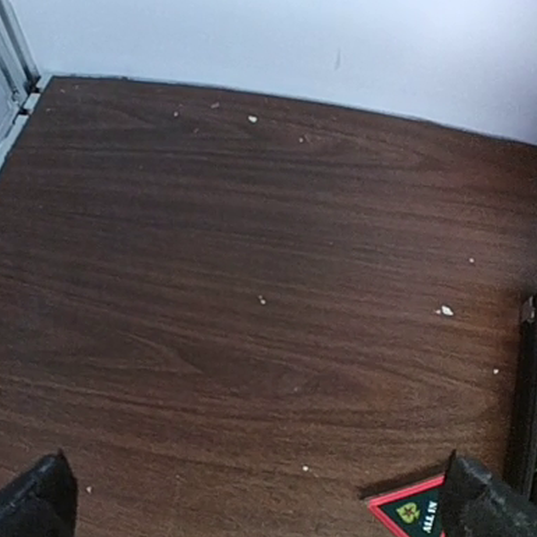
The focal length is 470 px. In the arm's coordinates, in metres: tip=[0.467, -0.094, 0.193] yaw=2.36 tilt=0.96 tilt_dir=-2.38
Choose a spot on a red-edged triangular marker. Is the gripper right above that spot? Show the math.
Red-edged triangular marker: pixel (406, 511)
Going straight down, the gripper lands at: (248, 492)
Error right in the picture ~ 0.095 m
Error up in the picture ~ -0.016 m
Picture right, in the arm's axes = (cos(yaw), sin(yaw)) = (cos(2.36), sin(2.36)) = (-0.710, 0.704)
Picture up, in the arm's axes = (-sin(yaw), cos(yaw)) = (-0.704, -0.710)
Move = error right * picture right + error up * picture up = 0.095 * (-0.710, 0.704) + (-0.016) * (-0.704, -0.710) = (-0.056, 0.078) m
Goal = tip + move = (0.467, -0.094) + (-0.056, 0.078) = (0.411, -0.016) m
Length of the move = sqrt((-0.056)**2 + 0.078**2) = 0.096 m
Lined up (within 0.02 m)? 0.096 >= 0.02, so no
